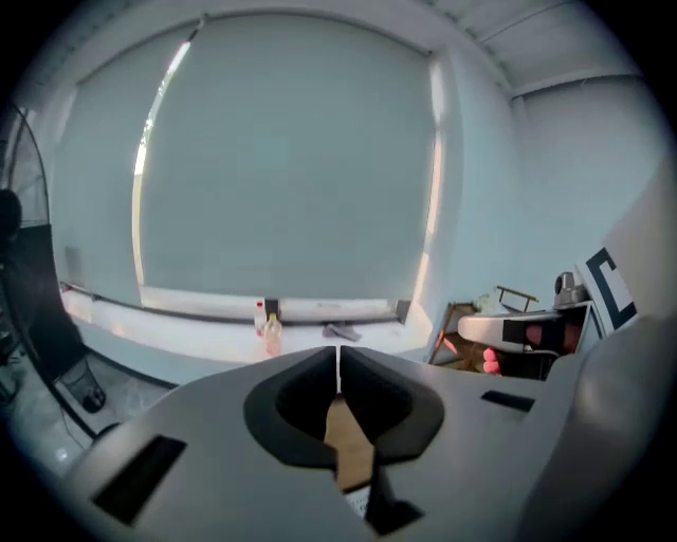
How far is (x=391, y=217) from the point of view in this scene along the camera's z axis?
1038mm

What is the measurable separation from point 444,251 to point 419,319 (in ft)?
1.837

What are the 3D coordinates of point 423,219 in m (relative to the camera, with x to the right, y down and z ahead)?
(0.630, -0.374, 1.096)

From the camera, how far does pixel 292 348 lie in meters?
0.899

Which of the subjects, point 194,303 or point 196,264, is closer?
point 196,264

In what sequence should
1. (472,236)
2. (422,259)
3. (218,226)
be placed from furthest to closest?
(422,259) > (472,236) > (218,226)

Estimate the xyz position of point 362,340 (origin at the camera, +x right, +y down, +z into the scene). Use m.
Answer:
(0.160, 0.510, 1.085)

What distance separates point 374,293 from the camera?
1158 millimetres

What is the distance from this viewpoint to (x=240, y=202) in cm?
78.0

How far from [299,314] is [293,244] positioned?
22.26 inches

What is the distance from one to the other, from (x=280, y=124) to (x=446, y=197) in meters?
1.163

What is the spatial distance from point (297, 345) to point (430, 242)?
3.810ft

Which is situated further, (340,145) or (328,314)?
(328,314)

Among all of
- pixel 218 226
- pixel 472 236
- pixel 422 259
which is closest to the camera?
pixel 218 226

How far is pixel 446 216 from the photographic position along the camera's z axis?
0.949m

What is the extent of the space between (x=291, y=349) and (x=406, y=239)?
1.072 m

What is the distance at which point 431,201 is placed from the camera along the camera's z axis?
1.056 meters

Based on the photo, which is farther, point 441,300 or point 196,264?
point 441,300

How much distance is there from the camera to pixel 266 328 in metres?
0.815

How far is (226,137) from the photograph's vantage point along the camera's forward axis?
2.120 feet

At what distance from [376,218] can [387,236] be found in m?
0.152

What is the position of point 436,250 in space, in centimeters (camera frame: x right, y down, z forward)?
(68.8, -13.5, 103.8)

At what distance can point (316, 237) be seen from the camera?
94.9cm
